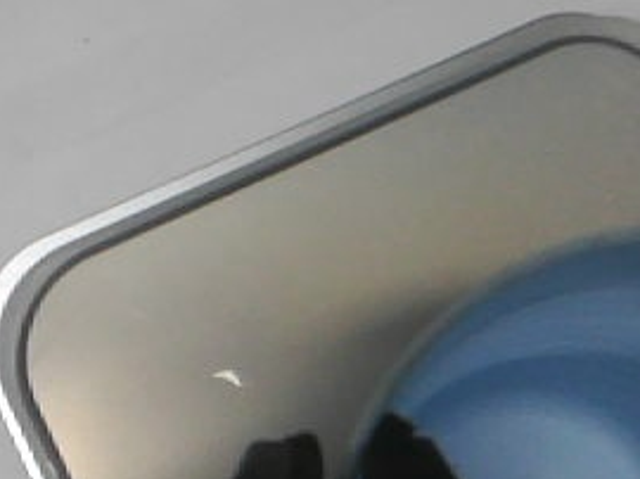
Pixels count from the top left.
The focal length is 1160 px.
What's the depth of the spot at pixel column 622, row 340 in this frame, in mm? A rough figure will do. 177 mm.
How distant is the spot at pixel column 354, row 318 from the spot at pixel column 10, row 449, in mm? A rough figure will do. 75 mm.
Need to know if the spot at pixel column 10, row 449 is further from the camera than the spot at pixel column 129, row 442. Yes.
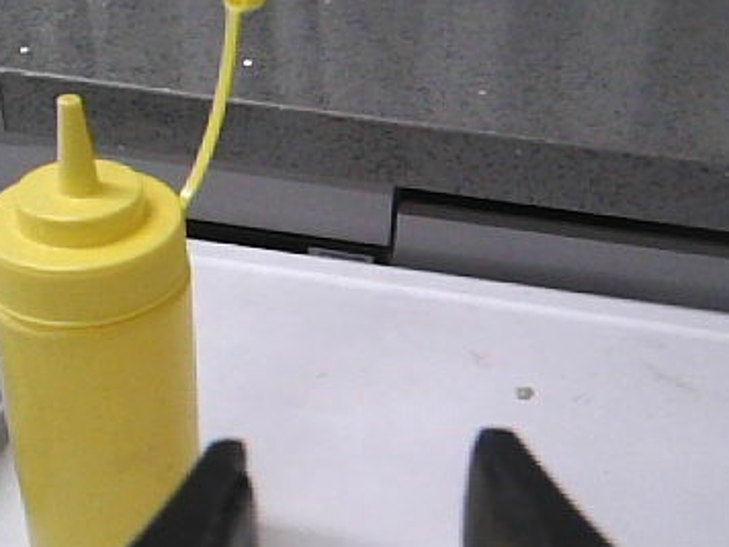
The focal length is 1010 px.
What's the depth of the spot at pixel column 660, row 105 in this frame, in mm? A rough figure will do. 552 mm.
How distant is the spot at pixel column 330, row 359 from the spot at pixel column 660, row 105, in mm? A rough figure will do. 228 mm.
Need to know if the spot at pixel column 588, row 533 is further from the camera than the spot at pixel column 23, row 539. No.
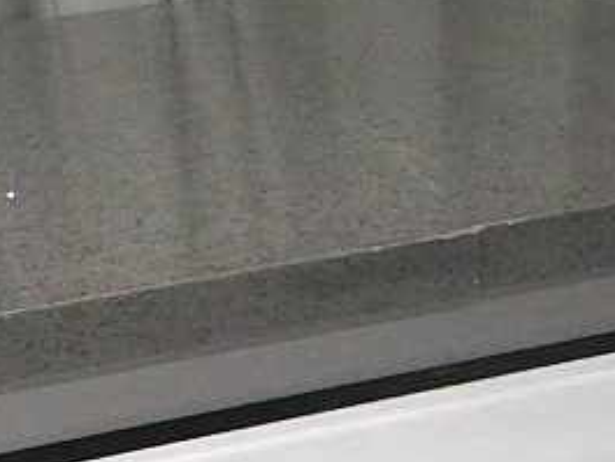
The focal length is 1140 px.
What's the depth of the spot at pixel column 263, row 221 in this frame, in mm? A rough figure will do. 623 mm.
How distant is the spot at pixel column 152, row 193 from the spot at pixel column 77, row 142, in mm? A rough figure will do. 121 mm.
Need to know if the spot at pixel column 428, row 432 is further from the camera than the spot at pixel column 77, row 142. No.
